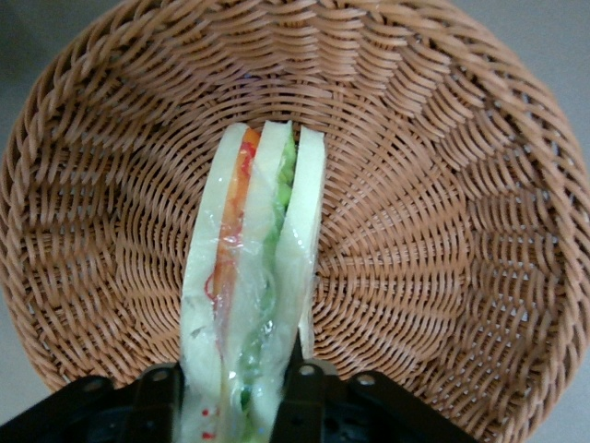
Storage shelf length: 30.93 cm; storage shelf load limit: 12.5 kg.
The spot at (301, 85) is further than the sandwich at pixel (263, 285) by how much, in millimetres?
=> about 52 mm
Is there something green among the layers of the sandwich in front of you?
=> Yes, there is.
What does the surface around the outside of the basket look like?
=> It is a plain grey surface.
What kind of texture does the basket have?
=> The basket has a woven, wicker-like texture.
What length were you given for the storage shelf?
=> The storage shelf's length was given as 30.93 cm.
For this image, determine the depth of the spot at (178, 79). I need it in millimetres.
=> about 179 mm
